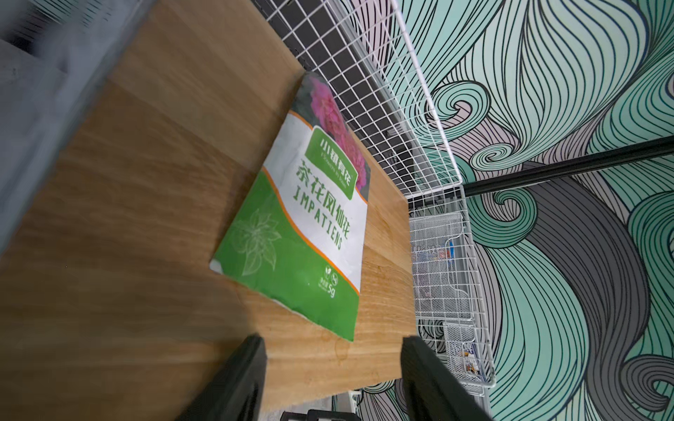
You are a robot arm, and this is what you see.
Question: I want the one farther from the camera, the point at (139,265) or the point at (550,314). Answer in a sentence.
Answer: Between the point at (139,265) and the point at (550,314), the greater distance from the camera belongs to the point at (550,314).

Question: The point at (290,129) is less than 3 in from camera, true? (Y/N)
Answer: N

Question: Measure the point at (430,230) to the point at (139,265), straight line. Answer in a sentence.
Answer: From the point at (430,230) to the point at (139,265) it is 28.6 in.

Question: camera to the point at (430,230) distance pls
Answer in a sentence.
Answer: In this image, the depth of the point at (430,230) is roughly 27.9 in.

Question: Find the distance between the point at (537,104) and the camera. Answer in a sentence.
Answer: The range from the camera to the point at (537,104) is 17.6 in.

